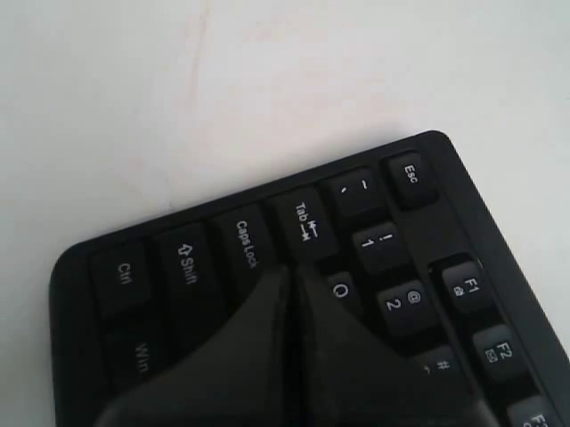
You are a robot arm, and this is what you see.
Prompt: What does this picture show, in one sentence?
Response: It shows a close view of part of a black computer keyboard on a whitish surface, partly hidden by a dark, blurry shape.

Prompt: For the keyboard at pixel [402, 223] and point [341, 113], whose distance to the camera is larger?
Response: Point [341, 113]

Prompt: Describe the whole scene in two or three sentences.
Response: A black keyboard with white lettering lies at an angle on a pale surface, with only one end of it in view. Keys such as Esc, Tab, Caps Lock, Shift and Ctrl can be read. A dark, blurry shape covers part of the keys at the bottom of the photo.

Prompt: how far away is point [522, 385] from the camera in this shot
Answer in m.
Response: 0.120 m

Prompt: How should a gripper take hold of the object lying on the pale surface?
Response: Grip it gently by its outer edges and avoid pressing down on the keys.

